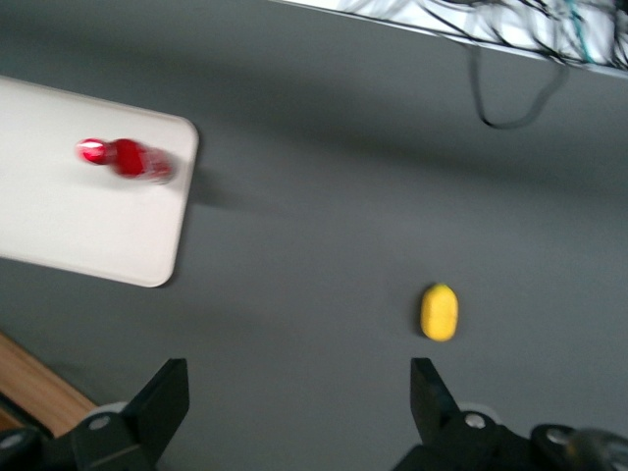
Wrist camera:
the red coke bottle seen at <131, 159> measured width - 0.044 meters
